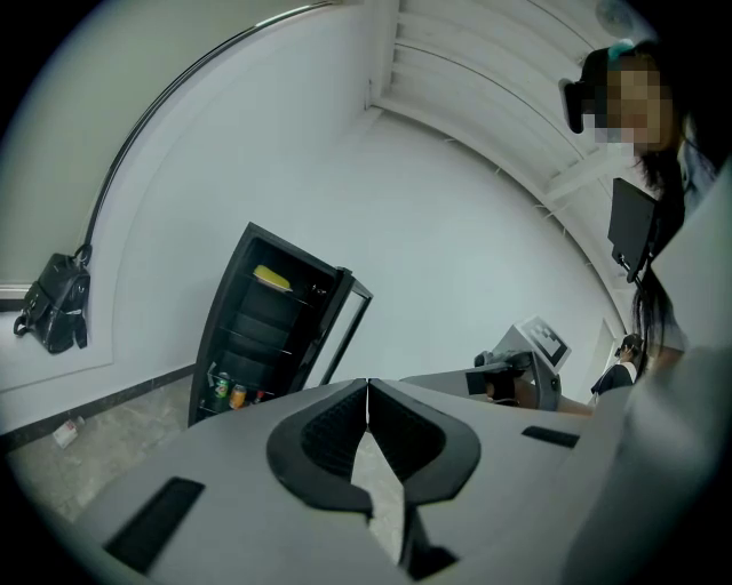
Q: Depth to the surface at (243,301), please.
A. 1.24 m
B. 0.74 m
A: B
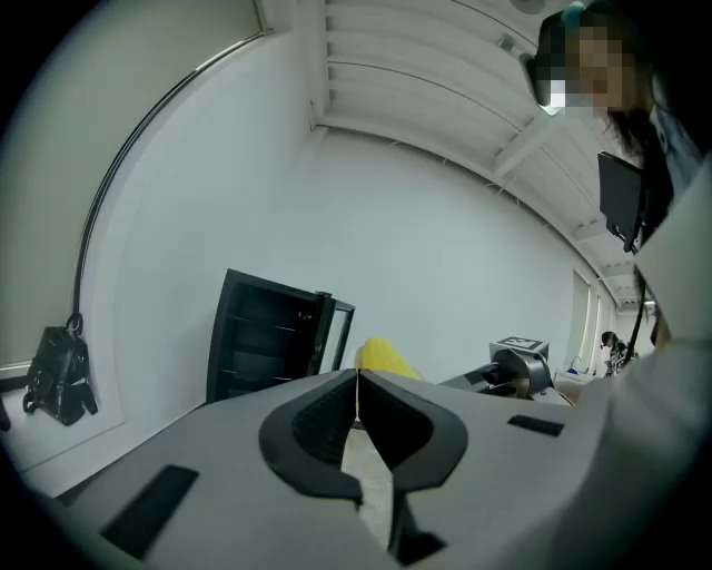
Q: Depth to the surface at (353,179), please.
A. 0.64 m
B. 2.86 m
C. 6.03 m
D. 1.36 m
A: D
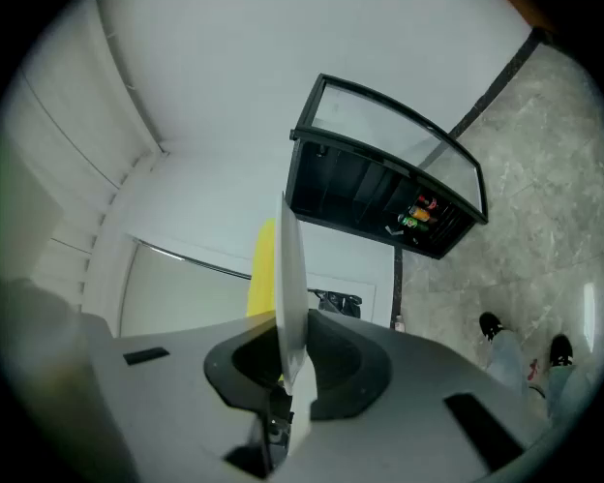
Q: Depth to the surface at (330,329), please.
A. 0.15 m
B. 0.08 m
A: B
